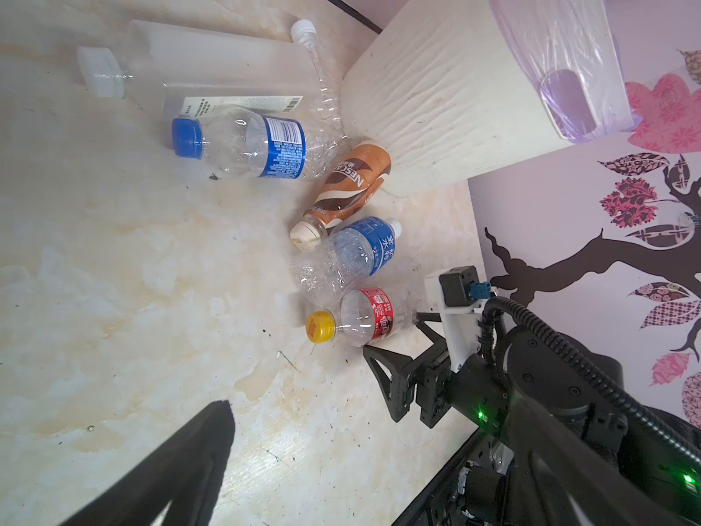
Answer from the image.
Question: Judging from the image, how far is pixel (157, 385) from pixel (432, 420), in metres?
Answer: The distance is about 0.247 metres.

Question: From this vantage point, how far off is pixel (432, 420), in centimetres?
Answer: Estimated at 29.4 centimetres.

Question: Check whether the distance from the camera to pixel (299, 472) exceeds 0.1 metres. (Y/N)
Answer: Y.

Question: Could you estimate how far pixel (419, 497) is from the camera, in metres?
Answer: Looks like 0.418 metres.

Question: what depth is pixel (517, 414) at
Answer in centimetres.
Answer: That's 9.1 centimetres.

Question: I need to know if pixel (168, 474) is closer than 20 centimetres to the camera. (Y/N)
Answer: Y.

